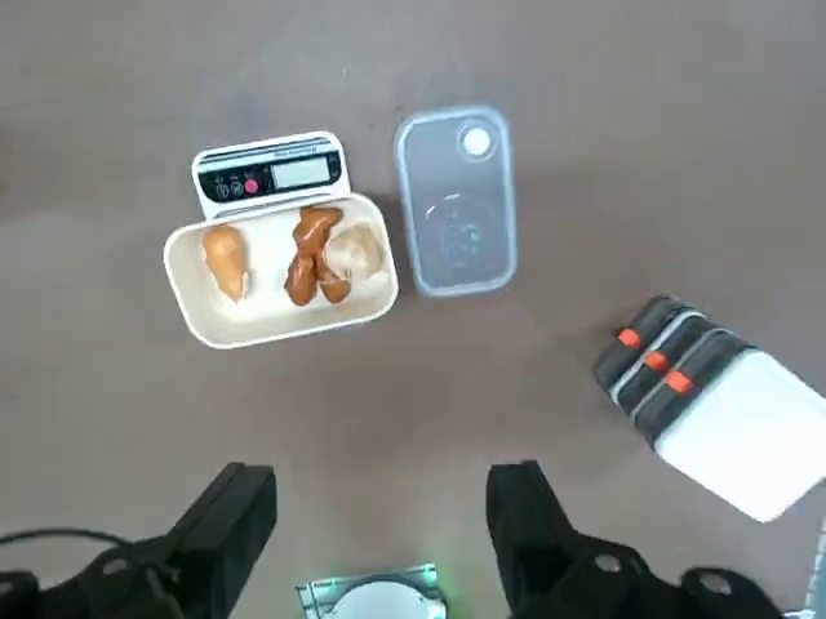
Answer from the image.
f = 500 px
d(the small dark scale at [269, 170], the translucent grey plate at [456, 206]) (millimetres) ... 192
